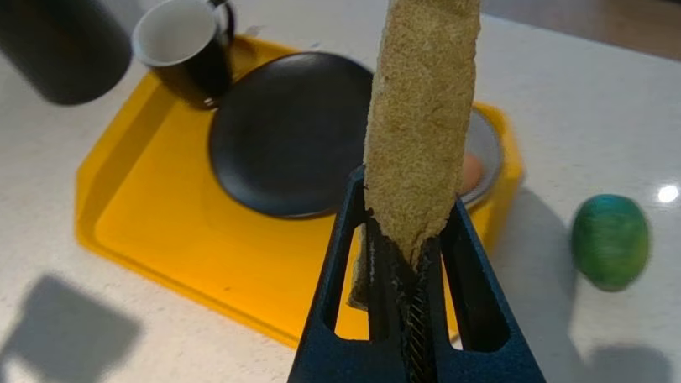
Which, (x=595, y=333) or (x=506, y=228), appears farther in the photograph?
(x=506, y=228)

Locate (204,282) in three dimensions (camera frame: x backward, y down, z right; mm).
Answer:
(-535, 90, -134)

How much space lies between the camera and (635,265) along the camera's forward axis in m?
0.43

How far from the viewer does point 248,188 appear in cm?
55.9

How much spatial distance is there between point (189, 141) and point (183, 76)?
85 mm

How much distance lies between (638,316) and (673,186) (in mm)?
132

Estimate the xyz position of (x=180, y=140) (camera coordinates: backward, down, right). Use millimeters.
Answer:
(-617, -57, -180)

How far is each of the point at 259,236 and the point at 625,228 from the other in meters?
0.33

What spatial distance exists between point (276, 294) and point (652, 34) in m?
1.59

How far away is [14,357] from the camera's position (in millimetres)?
534

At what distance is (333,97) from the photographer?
59.7cm

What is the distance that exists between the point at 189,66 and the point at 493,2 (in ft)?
4.76

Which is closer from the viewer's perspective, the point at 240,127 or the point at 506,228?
the point at 506,228

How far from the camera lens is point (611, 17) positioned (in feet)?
5.50

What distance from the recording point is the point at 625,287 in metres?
0.45

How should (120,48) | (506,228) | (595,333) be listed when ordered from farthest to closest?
(120,48)
(506,228)
(595,333)

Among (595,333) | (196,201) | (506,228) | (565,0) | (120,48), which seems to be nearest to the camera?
(595,333)

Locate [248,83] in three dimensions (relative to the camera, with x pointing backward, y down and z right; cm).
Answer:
(-61.5, -12.1, -10.4)

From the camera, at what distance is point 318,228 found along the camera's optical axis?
541mm

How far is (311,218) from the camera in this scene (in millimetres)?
539

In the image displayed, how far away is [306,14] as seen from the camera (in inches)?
26.51

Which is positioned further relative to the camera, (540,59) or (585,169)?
(540,59)

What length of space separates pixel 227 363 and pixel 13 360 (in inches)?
8.76
